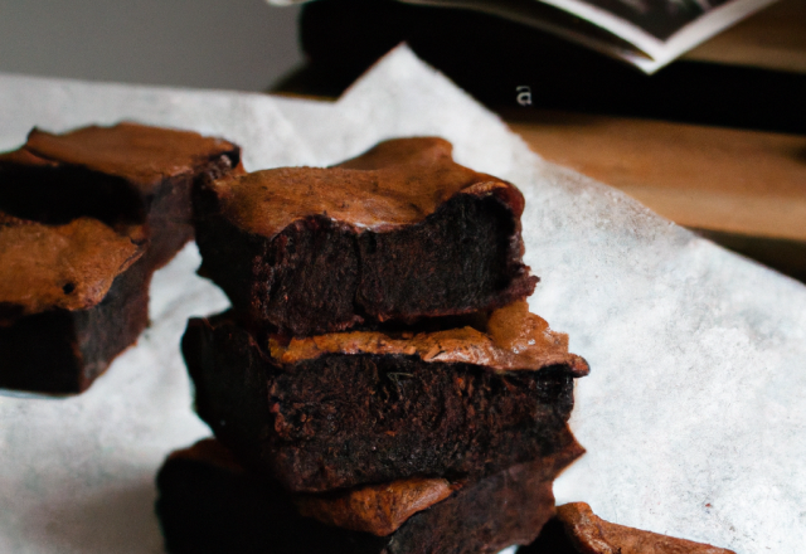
Prompt: So how far away from us is the brownie seen at (385, 399) in this picture? Use cm. Leave out the unit.
Response: 20.3

Prompt: depth of pixel (519, 139)
Use cm. Leave out the unit.
Response: 20.5

Prompt: Compute the norm of the vector from the brownie seen at (385, 399) to pixel (519, 139). Use cm. Leave out the unit.
Response: 4.9

Prompt: Pixel (799, 54) to pixel (447, 392), how far? Use cm. Leave out the unit.
Response: 7.8

